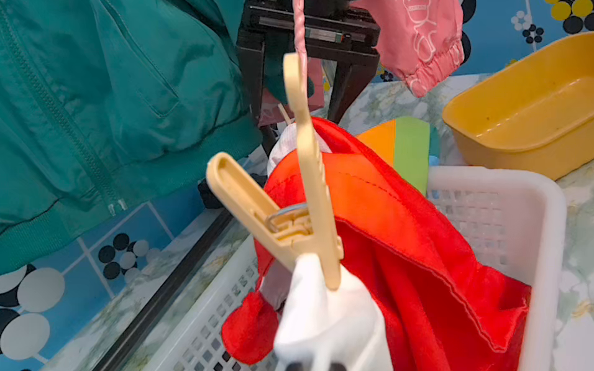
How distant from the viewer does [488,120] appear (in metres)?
0.566

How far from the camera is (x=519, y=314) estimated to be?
0.242 m

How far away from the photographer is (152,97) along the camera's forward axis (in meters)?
0.372

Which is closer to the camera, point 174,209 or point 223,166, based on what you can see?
point 223,166

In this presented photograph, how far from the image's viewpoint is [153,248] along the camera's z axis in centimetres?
70.9

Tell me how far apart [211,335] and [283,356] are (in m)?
0.303

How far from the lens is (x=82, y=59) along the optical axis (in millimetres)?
370

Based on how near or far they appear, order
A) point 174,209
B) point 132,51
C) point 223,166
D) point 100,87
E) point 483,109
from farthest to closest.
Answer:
point 174,209
point 483,109
point 100,87
point 132,51
point 223,166

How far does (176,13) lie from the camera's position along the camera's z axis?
344mm

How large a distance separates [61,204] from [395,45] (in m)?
0.356

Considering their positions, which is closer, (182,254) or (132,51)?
(132,51)

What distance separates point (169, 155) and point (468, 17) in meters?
0.594

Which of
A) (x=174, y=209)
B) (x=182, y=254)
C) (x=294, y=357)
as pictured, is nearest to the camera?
(x=294, y=357)

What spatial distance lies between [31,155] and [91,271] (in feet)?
1.031

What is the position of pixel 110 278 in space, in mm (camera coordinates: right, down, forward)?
(-287, 130, 664)

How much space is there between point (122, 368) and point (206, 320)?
213 mm

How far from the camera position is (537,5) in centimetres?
65.1

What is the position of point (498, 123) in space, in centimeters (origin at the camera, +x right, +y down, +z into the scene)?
(28.0, -8.2, 56.7)

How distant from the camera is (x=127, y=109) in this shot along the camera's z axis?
0.382m

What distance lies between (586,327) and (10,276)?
2.144 ft

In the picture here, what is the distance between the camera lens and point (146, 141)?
395mm

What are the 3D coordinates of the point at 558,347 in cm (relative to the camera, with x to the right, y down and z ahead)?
(20.1, 11.6, 32.7)

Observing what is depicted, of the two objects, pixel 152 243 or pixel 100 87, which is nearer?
pixel 100 87
